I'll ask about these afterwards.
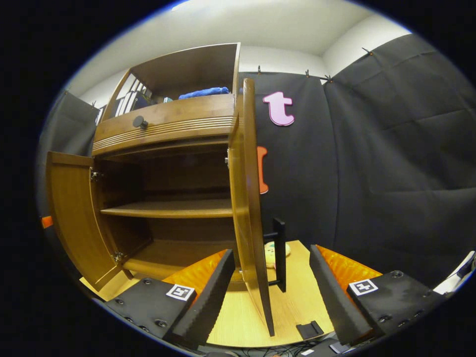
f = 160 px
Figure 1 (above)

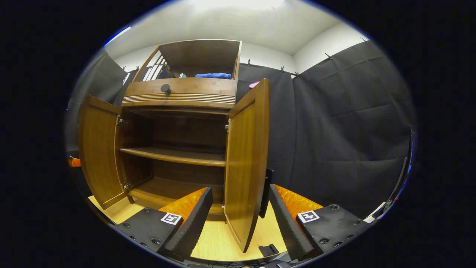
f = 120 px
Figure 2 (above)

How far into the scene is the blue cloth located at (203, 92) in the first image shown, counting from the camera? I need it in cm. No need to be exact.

about 45 cm

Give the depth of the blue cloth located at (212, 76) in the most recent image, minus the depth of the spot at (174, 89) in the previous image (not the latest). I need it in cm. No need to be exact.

-33 cm

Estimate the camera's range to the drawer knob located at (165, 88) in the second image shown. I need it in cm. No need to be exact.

about 36 cm

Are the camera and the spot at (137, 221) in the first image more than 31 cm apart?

yes

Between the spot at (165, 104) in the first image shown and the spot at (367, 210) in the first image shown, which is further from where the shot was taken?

the spot at (367, 210) in the first image shown

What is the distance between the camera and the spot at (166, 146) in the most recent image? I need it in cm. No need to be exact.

about 70 cm

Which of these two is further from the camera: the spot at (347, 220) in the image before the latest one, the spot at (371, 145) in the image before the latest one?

the spot at (347, 220) in the image before the latest one

